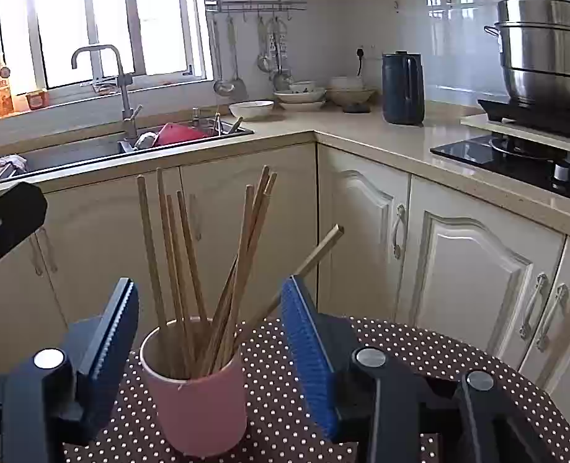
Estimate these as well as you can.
<question>How much distance separates the camera from the surface at (385, 245), in inches?</question>
<answer>The surface at (385, 245) sits about 39.8in away.</answer>
<question>Which is closer to where the photo was taken from, the surface at (218, 284) or the surface at (177, 162)?</question>
<answer>The surface at (177, 162), I think.</answer>
<question>What's the camera depth reading for the surface at (147, 193), in inches?</question>
<answer>Maybe 38.7in.</answer>
<question>What's the distance to the surface at (393, 71) from the camera position, in inches?</question>
<answer>It's 44.2in away.</answer>
<question>In terms of distance to the camera, which is greater: the surface at (295, 17) or the surface at (382, 282)?</question>
<answer>Looks like the surface at (295, 17).</answer>
<question>In the actual world, the surface at (385, 245) is how far from the surface at (393, 71), in inches?</question>
<answer>My estimate is 21.9in.</answer>
